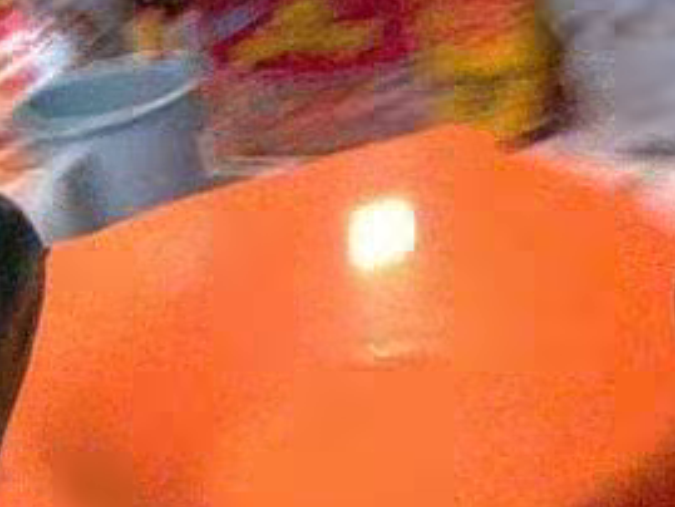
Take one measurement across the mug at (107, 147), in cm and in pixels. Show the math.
Actual size ~ 6.1 cm
Edge pixels: (44, 155), (199, 136)
Size in pixels = sqrt((199 - 44)**2 + (155 - 136)**2) = 156 px
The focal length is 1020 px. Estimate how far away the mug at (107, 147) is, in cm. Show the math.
Depth = focal length * actual size / size in pixels = 1020 * 6.1 / 156 = 39.9 cm
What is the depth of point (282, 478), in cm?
28.1
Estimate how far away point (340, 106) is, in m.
0.494
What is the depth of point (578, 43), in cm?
43.7
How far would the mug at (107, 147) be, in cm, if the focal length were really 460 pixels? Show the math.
Depth = focal length * actual size / size in pixels = 460 * 6.1 / 156 = 18.0 cm
